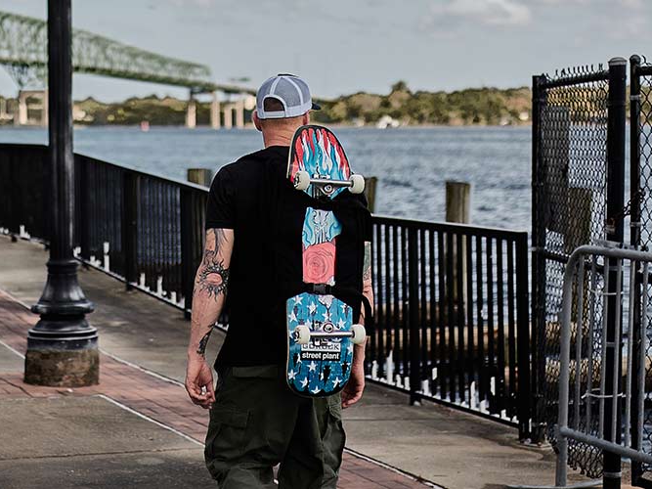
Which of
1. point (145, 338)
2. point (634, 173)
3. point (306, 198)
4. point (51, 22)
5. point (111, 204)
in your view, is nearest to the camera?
point (306, 198)

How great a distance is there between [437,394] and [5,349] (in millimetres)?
3154

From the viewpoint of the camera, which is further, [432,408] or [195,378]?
[432,408]

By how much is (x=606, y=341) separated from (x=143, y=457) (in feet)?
7.56

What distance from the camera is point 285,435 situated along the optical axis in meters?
5.09

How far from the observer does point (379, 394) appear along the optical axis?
9.88 metres

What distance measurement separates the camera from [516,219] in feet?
164

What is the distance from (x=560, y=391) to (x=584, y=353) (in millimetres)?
2012

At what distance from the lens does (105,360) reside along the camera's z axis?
10.8m

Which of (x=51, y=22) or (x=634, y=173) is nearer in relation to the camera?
(x=634, y=173)

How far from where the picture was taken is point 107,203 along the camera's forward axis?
15.6 metres

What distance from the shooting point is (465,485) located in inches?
282

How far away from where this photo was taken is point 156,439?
7853mm

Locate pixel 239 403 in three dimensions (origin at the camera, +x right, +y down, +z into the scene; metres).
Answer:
(-0.28, 0.51, 5.06)

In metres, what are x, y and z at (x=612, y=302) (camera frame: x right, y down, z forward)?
(1.18, 0.24, 6.56)

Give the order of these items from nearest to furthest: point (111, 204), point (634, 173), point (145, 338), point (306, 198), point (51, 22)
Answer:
point (306, 198)
point (634, 173)
point (51, 22)
point (145, 338)
point (111, 204)

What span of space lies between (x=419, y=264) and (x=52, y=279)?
88.1 inches

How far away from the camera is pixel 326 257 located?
5.03 meters

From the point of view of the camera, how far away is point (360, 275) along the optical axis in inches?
203

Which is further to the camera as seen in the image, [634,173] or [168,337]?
[168,337]

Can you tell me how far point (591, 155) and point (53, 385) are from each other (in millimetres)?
3659

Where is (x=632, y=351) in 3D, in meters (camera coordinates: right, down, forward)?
(1.24, 0.43, 6.46)

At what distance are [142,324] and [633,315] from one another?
688cm
